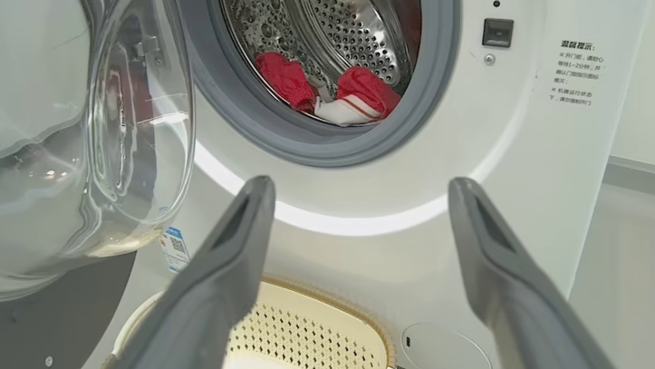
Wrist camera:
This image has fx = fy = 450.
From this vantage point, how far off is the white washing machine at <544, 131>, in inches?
12.6 inches

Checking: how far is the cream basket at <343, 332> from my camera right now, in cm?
52.1 centimeters

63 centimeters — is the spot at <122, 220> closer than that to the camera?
yep

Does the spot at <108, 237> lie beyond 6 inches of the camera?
yep

